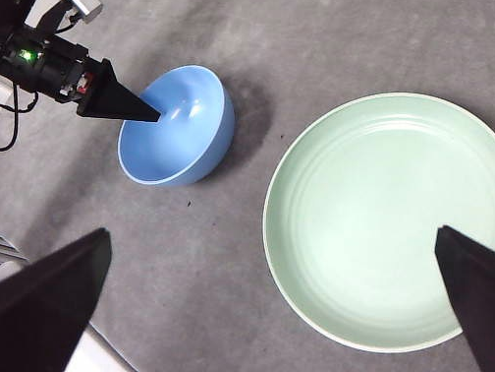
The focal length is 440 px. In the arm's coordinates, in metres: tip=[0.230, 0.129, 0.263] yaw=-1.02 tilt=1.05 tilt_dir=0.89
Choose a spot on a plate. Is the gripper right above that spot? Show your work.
Plate: pixel (393, 215)
Spot straight below the gripper: (455, 354)
Gap right in the picture ~ -0.023 m
Gap up in the picture ~ 0.100 m
Picture right, in the arm's axes = (cos(yaw), sin(yaw)) = (cos(-1.02), sin(-1.02)) = (0.523, -0.852)
Picture up, in the arm's axes = (-sin(yaw), cos(yaw)) = (0.852, 0.523)
Move = gap right * picture right + gap up * picture up = -0.023 * (0.523, -0.852) + 0.100 * (0.852, 0.523) = (0.073, 0.072) m
New position = tip + move = (0.230, 0.129) + (0.073, 0.072) = (0.303, 0.201) m
Distance to move = sqrt(0.073**2 + 0.072**2) = 0.103 m
Lined up (within 0.02 m)? 0.103 >= 0.02, so no
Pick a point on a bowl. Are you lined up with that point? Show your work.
Bowl: pixel (179, 141)
Spot straight below the gripper: (455, 354)
Gap right in the picture ~ -0.244 m
Gap up in the picture ~ 0.229 m
Picture right, in the arm's axes = (cos(yaw), sin(yaw)) = (cos(-1.02), sin(-1.02)) = (0.523, -0.852)
Picture up, in the arm's axes = (-sin(yaw), cos(yaw)) = (0.852, 0.523)
Move = gap right * picture right + gap up * picture up = -0.244 * (0.523, -0.852) + 0.229 * (0.852, 0.523) = (0.067, 0.328) m
New position = tip + move = (0.230, 0.129) + (0.067, 0.328) = (0.297, 0.457) m
Distance to move = sqrt(0.067**2 + 0.328**2) = 0.335 m
Lined up (within 0.02 m)? 0.335 >= 0.02, so no
